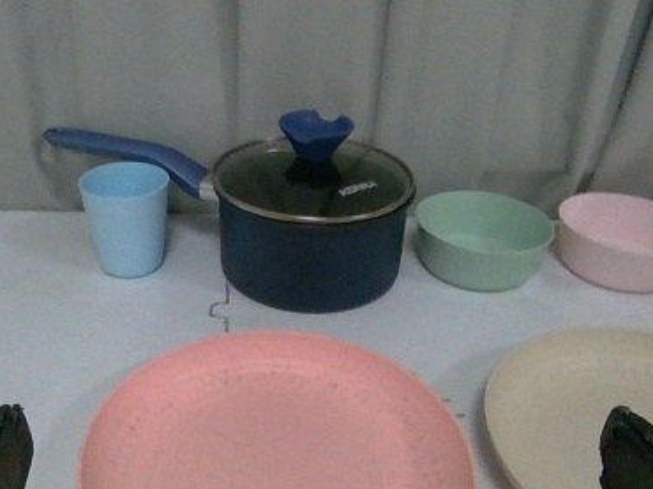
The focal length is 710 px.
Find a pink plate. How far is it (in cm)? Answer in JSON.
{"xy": [277, 482], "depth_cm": 42.4}
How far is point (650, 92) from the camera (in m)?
0.621
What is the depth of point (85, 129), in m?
0.647
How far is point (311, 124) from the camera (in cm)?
56.2
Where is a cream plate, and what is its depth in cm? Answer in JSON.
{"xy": [556, 387], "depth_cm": 48.0}
